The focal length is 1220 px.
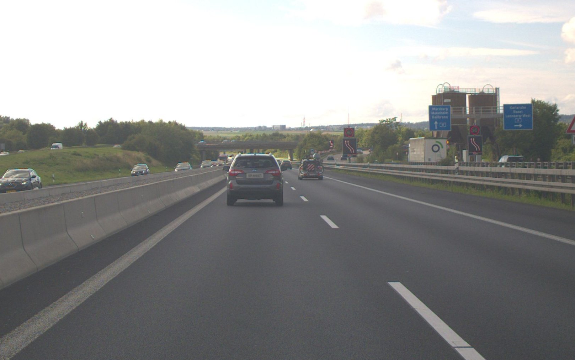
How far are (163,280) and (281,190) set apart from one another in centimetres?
2278

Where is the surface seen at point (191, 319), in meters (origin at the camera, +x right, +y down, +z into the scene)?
(-0.91, 1.31, 11.56)

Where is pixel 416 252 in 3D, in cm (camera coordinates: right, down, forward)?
(206, 115, 1958)

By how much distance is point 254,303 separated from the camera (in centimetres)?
1281

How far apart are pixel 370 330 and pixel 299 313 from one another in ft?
4.56

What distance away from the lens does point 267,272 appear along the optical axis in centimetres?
1607

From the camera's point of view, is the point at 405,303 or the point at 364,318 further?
the point at 405,303

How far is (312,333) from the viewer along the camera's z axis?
35.2 feet

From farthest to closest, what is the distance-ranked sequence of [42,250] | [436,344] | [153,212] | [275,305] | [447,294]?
[153,212] → [42,250] → [447,294] → [275,305] → [436,344]

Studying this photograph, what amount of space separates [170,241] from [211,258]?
13.3 feet

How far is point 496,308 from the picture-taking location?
12554mm

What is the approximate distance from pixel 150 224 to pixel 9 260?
1277 cm

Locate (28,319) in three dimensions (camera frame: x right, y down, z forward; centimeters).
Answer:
(-238, 128, 1116)

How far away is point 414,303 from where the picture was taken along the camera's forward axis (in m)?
13.0

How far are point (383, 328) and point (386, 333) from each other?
51cm

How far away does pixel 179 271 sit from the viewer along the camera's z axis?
16.4 m

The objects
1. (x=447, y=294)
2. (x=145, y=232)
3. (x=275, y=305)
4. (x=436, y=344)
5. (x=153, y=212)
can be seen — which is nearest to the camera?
(x=436, y=344)

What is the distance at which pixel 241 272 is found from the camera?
16.2 meters

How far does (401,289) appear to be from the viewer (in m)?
14.3

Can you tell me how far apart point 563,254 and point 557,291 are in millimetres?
5164

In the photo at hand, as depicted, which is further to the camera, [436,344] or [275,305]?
[275,305]

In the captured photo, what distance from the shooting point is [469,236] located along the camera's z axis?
2343 centimetres

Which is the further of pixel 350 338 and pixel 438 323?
pixel 438 323
